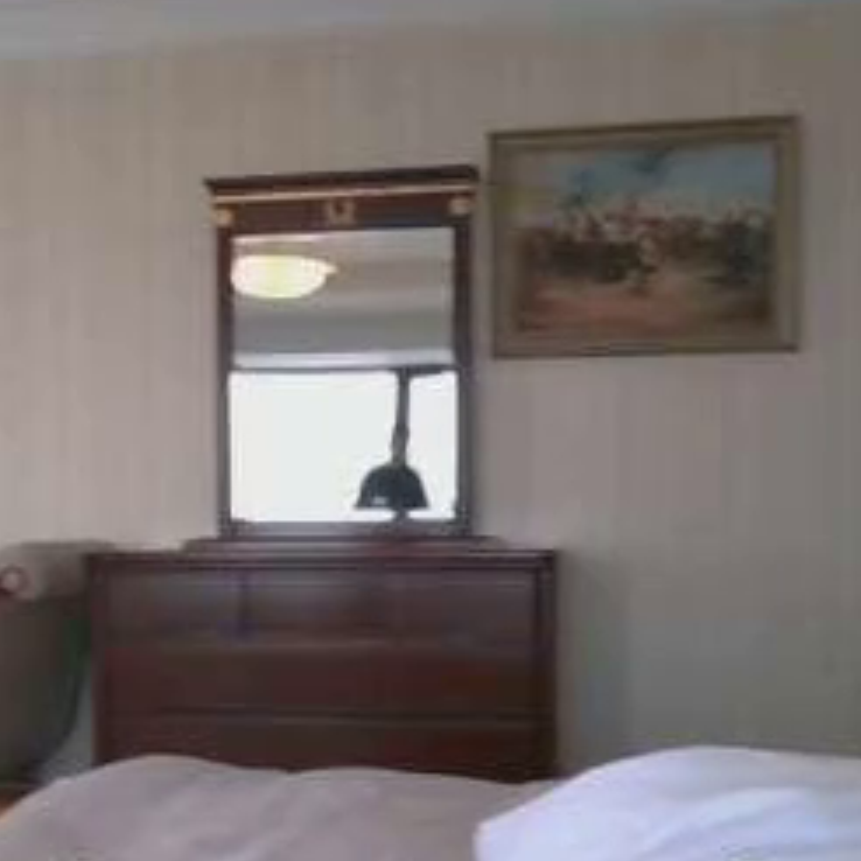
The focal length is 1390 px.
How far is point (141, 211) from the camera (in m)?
3.702
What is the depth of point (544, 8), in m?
3.498
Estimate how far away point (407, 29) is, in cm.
356.0
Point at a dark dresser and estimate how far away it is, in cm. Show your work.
Pixel: (253, 652)
Edge pixels: (96, 659), (551, 659)
Size in the image = 551 − 96 = 455 px
Actual size ≈ 107.8 cm
Distance from the camera = focal length × actual size / size in the image = 1390 × 107.8 / 455 = 329.3 cm
